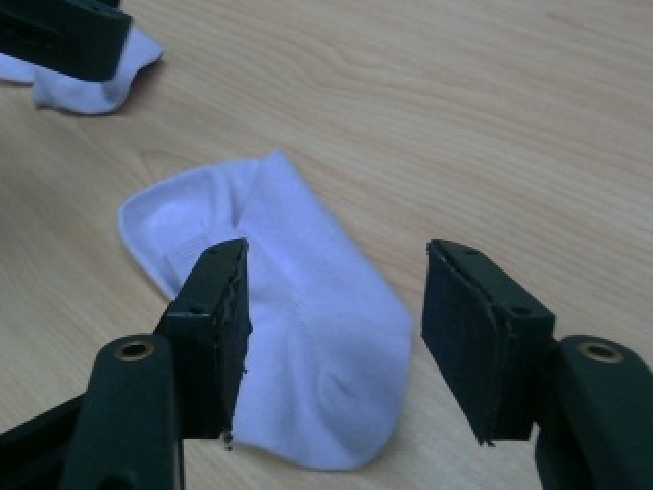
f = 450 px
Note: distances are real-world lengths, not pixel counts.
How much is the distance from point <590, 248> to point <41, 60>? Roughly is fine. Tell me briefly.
About 206 millimeters.
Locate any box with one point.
This photo doesn't show any box.
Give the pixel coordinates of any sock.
<307, 307>
